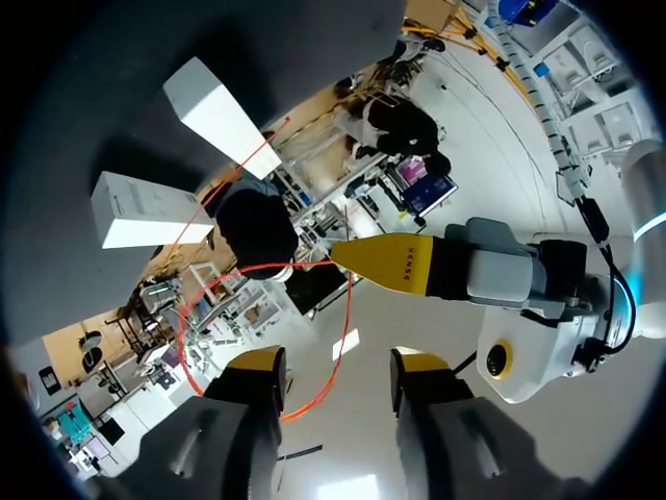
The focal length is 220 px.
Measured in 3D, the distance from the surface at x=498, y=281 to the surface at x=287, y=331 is 5.25 metres.
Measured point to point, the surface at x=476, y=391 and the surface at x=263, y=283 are 4.32 metres apart.
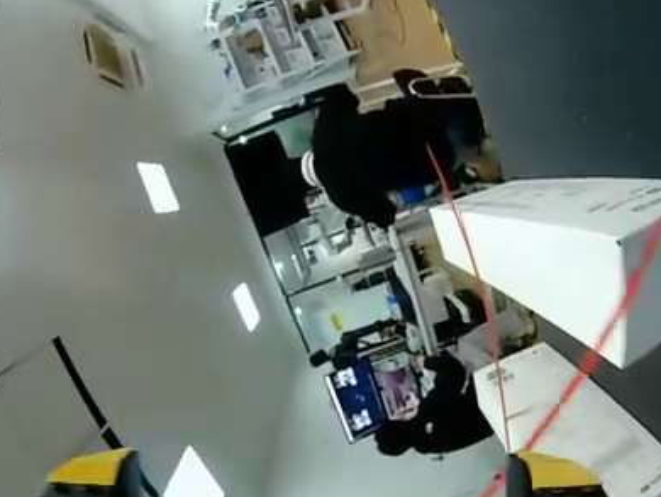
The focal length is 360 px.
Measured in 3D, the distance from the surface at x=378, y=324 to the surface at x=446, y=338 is 0.75 metres.
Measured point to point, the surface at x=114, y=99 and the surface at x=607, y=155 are 4.04 metres apart.
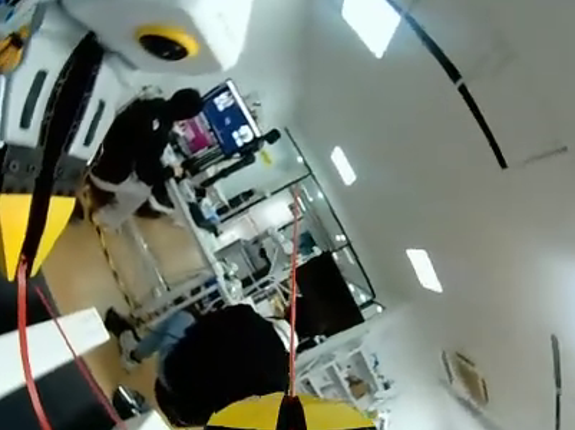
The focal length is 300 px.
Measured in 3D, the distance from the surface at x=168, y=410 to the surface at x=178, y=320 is 0.53 metres.
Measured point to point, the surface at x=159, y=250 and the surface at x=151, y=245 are 0.18 metres apart.
